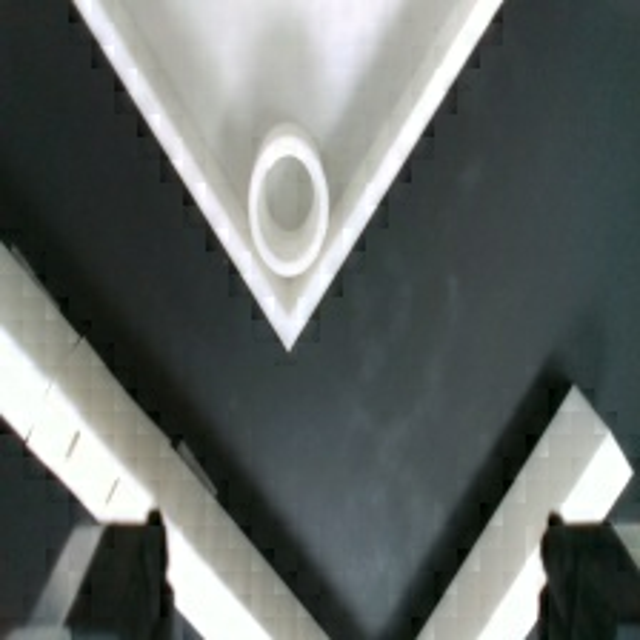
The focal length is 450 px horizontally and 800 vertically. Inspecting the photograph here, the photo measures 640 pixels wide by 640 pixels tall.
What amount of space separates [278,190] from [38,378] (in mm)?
110

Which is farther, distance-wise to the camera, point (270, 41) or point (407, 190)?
point (407, 190)

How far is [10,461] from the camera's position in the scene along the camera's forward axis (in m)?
0.222

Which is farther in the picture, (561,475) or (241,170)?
(561,475)

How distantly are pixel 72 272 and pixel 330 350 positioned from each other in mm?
121

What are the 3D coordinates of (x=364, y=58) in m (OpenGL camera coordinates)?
(0.017, 0.063, -0.196)

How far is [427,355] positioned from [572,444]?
0.076 metres

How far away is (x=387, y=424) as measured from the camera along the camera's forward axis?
23.5 cm

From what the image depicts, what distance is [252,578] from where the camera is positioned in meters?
0.223

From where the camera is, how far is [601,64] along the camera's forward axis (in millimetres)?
210

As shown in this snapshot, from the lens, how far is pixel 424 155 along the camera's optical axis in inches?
8.29

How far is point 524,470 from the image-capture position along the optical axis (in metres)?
0.241

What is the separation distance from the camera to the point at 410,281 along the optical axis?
221mm

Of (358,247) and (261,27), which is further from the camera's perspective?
(358,247)

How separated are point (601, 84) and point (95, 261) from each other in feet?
0.784

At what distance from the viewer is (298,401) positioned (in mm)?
228

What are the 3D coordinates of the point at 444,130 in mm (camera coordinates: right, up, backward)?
(55, 48, -209)
